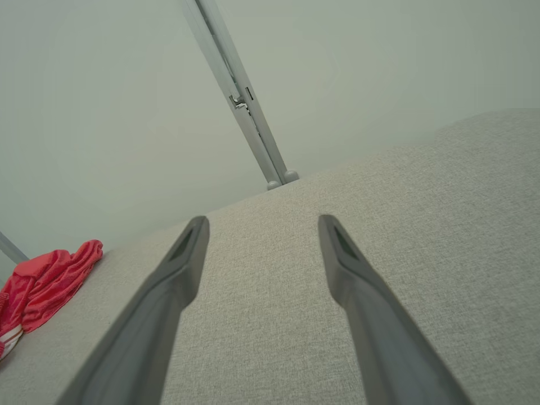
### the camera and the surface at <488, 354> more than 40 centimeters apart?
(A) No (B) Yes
A

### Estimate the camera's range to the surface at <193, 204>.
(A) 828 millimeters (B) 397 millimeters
A

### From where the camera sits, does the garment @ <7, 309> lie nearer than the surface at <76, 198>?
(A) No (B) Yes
B

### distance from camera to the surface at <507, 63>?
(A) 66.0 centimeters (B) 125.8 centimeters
A

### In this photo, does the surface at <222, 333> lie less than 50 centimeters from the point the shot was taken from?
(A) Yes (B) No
A

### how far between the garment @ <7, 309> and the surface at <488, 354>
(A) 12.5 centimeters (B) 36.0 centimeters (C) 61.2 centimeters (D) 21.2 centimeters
C

